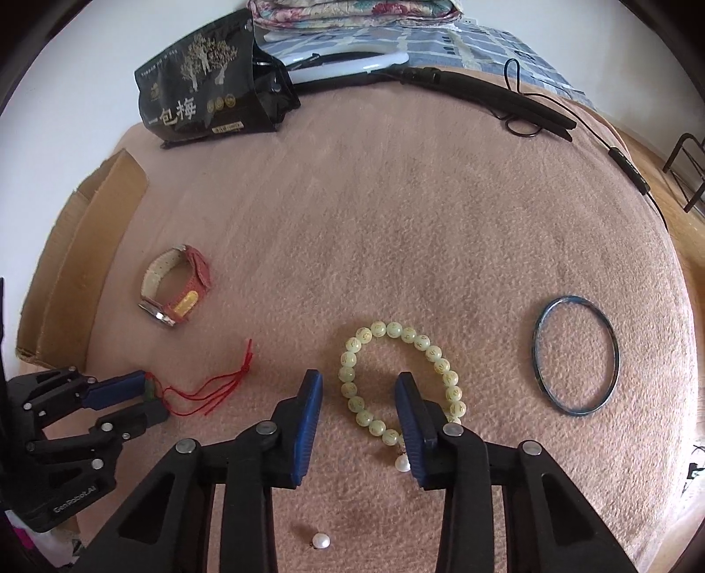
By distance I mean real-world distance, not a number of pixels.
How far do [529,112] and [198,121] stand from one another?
0.375 meters

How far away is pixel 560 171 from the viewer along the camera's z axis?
165mm

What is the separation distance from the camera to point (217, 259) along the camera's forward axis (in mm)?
170

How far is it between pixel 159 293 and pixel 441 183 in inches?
8.82

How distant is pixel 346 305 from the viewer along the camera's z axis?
0.470ft

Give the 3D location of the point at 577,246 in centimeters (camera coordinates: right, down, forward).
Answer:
(15.3, -4.1, 13.6)

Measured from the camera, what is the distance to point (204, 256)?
174mm

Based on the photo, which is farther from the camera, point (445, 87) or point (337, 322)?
point (445, 87)

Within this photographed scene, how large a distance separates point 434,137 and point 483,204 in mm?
87

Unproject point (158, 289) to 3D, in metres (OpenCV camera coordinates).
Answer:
(-0.152, -0.013, 0.171)

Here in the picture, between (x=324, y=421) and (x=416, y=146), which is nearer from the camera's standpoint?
(x=324, y=421)

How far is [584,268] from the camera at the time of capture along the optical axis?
130mm

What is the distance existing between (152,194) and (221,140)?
10.4 cm

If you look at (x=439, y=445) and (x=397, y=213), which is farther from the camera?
(x=397, y=213)

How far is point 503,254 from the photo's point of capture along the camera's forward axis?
142 mm

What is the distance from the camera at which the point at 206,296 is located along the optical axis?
0.160 metres

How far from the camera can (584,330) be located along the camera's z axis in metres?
0.115

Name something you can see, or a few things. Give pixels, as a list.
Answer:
- watch (176, 286)
- pale bead bracelet (442, 365)
- thin dark bangle (575, 355)
